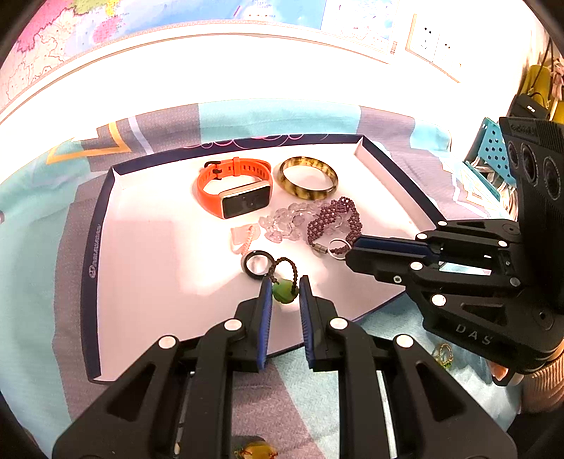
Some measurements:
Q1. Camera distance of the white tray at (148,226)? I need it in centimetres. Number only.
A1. 15.3

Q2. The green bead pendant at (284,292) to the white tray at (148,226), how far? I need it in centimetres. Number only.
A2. 12.0

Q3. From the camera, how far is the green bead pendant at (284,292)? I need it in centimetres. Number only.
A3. 13.3

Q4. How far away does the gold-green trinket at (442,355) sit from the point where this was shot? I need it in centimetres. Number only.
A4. 11.5

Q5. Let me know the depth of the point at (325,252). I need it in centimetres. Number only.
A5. 16.1

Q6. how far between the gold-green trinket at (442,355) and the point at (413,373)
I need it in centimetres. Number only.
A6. 12.3

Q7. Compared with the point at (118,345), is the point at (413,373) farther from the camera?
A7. No

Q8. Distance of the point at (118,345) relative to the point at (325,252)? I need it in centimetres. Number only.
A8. 16.2

